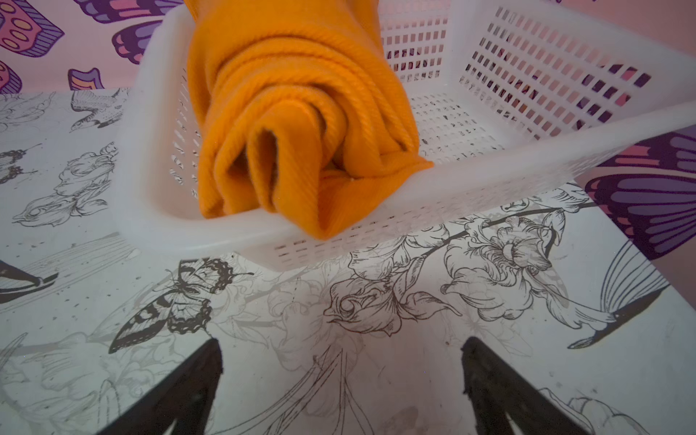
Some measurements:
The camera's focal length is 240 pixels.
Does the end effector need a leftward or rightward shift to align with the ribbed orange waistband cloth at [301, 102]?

left

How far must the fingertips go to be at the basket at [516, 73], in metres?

about 0.323 metres

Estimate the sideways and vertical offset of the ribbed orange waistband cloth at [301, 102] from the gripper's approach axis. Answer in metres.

left by 0.013 metres, then up by 0.083 metres

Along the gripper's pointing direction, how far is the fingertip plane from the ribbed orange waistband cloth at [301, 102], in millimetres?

about 16 millimetres

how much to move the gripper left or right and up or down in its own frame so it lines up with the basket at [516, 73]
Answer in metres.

right by 0.188 metres, then up by 0.097 metres

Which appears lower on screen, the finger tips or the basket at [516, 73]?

the finger tips

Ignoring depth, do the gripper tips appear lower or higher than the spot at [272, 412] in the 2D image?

higher

